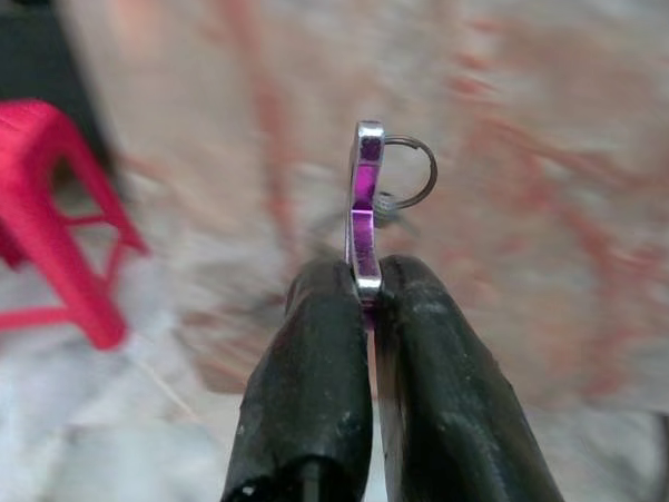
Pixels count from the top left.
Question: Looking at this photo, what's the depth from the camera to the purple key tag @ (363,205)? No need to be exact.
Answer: 10 cm

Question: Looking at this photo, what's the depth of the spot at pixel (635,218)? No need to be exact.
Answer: 41 cm

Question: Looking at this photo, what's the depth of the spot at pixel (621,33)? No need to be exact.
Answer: 31 cm

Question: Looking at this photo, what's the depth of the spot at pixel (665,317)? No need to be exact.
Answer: 48 cm

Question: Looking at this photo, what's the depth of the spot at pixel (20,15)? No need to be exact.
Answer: 94 cm

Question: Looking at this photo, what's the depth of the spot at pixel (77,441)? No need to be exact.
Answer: 84 cm

